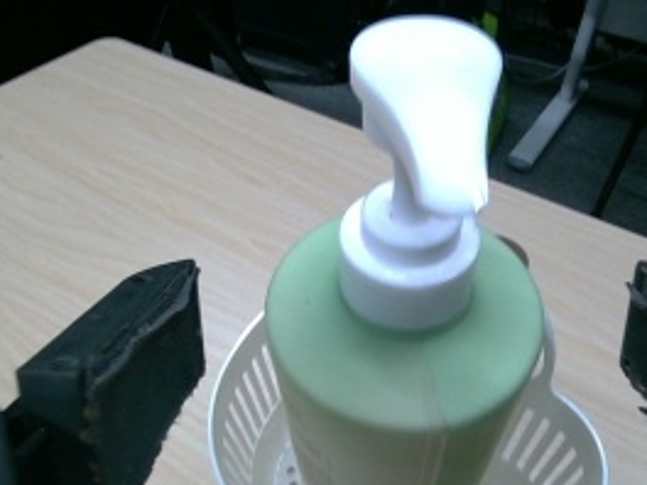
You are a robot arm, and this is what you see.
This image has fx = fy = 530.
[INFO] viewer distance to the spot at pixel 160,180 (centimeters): 48
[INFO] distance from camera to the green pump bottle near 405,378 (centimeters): 13
